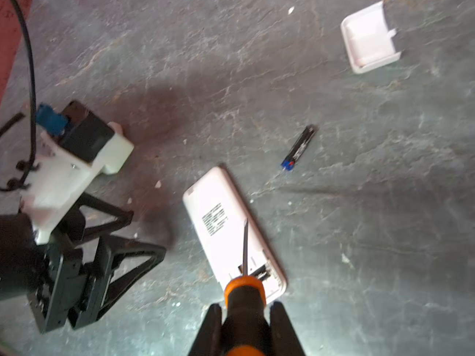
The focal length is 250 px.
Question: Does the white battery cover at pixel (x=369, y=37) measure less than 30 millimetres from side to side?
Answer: No

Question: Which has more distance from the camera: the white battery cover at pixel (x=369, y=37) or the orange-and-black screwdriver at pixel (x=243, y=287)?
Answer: The white battery cover

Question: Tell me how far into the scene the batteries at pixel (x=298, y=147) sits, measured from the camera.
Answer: 230 millimetres

